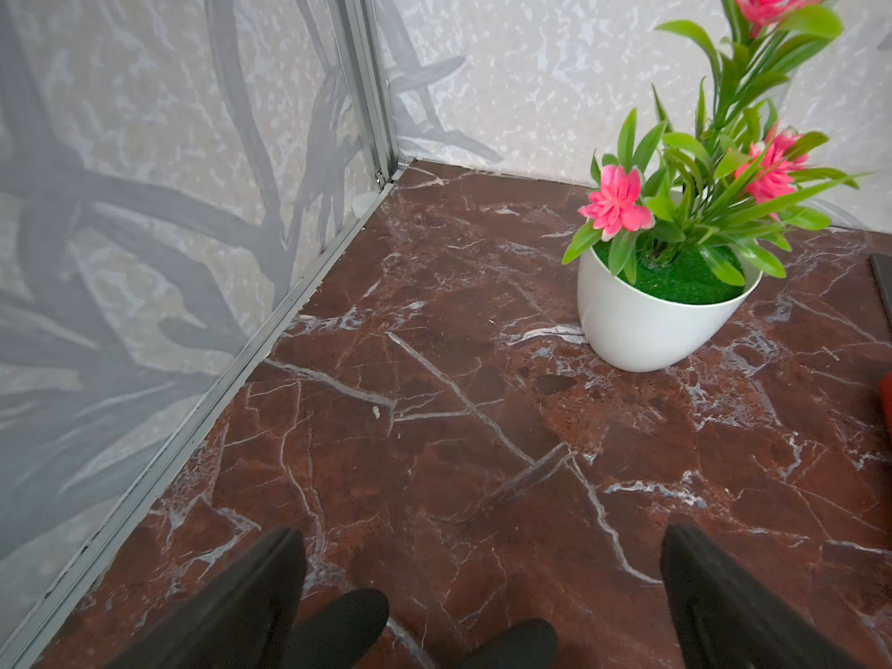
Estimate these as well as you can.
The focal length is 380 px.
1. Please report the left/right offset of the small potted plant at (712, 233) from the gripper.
right by 106 millimetres
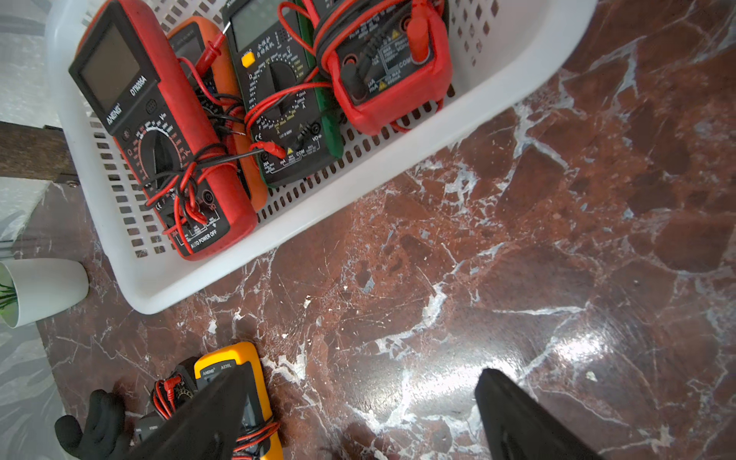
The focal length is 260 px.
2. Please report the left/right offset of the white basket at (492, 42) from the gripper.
right by 73 millimetres
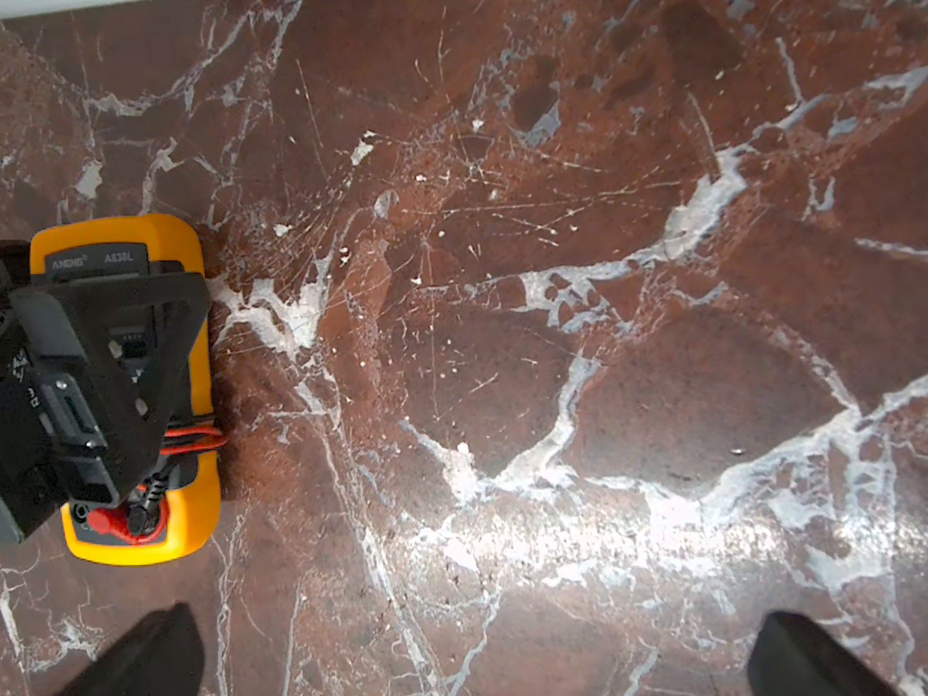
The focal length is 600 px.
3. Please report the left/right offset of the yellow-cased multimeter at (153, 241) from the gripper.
left by 135 millimetres
